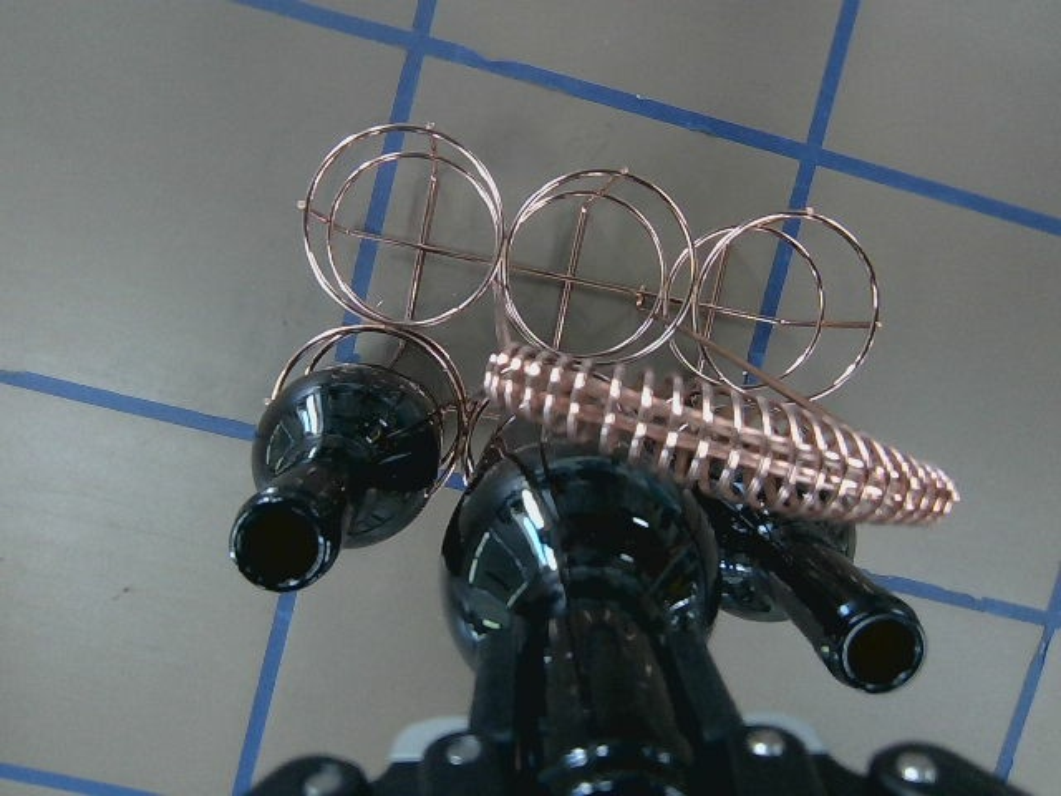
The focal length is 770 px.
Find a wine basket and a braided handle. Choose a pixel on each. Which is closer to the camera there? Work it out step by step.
Wine basket: pixel (567, 294), depth ≈ 44.7 cm
Braided handle: pixel (730, 438), depth ≈ 13.6 cm
Comparison: 13.6 < 44.7
Closer: braided handle
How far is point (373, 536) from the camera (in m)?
0.29
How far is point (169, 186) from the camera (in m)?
0.43
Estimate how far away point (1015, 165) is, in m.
0.46
